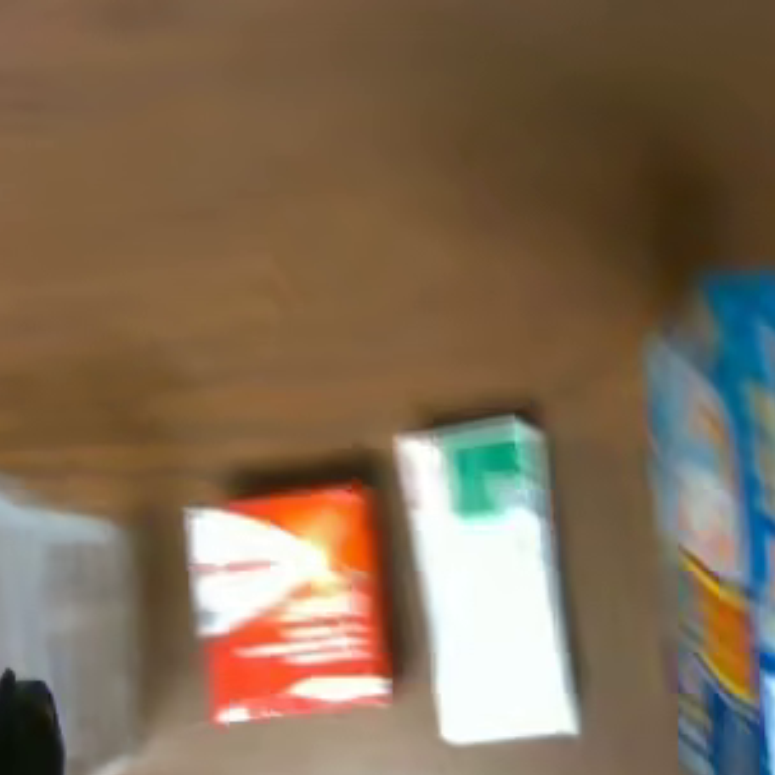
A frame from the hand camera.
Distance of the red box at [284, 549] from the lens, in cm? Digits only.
32.4

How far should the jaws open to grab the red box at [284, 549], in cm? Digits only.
7.2

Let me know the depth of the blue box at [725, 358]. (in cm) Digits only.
25.2

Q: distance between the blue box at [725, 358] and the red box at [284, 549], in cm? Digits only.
17.9

